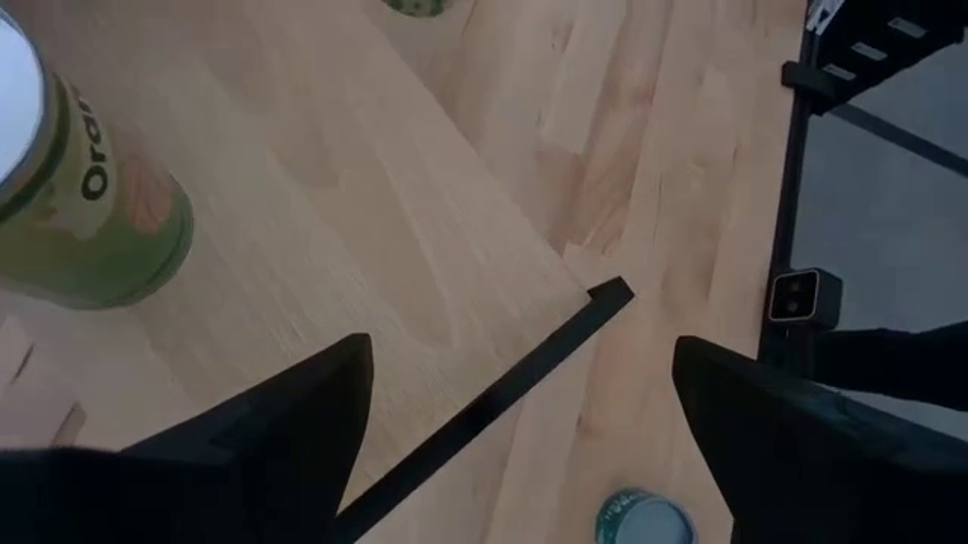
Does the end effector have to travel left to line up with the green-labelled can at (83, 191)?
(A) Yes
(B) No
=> A
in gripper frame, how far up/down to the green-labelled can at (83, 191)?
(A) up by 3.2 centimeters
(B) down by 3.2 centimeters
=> A
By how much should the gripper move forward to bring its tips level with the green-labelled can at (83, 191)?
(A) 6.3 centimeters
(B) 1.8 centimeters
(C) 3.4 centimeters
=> C
